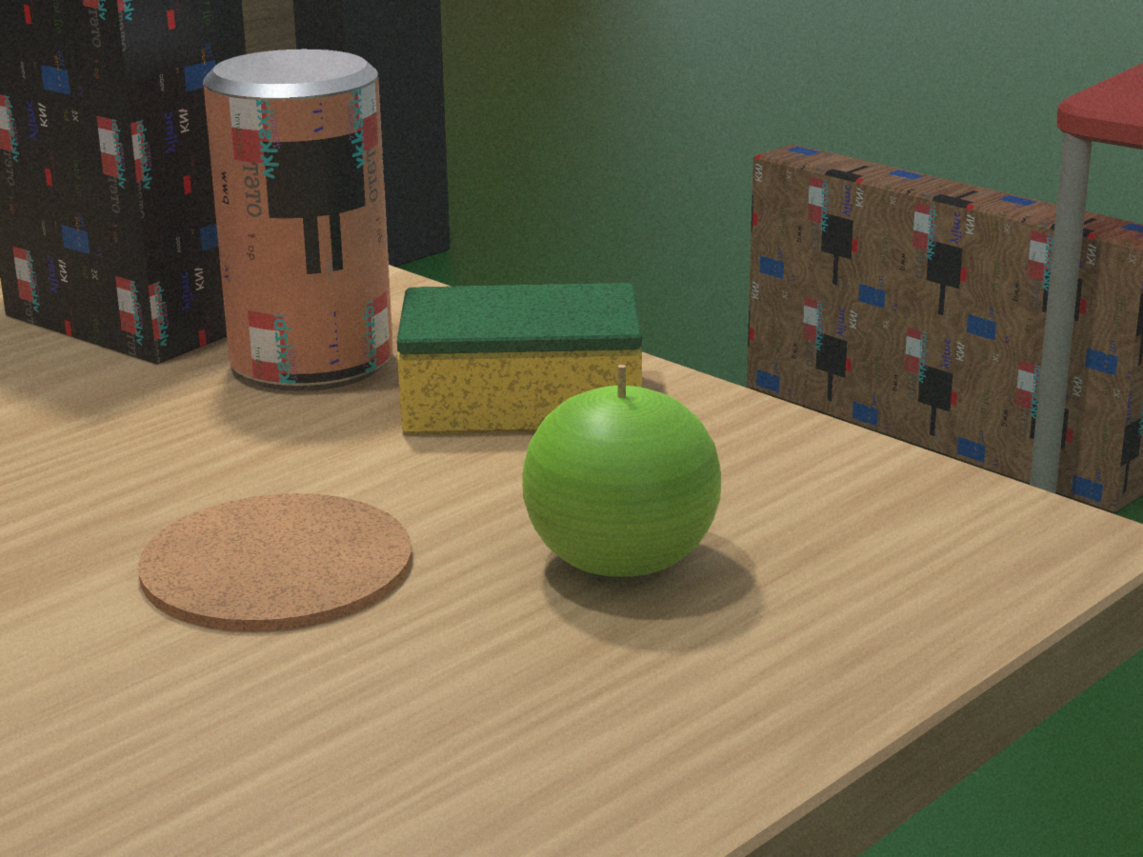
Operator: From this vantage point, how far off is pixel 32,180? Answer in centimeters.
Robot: 77.1 cm
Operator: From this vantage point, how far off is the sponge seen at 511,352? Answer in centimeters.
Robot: 68.3 cm
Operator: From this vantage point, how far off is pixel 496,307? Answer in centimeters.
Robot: 70.9 cm
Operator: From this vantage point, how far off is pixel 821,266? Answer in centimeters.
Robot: 222.9 cm
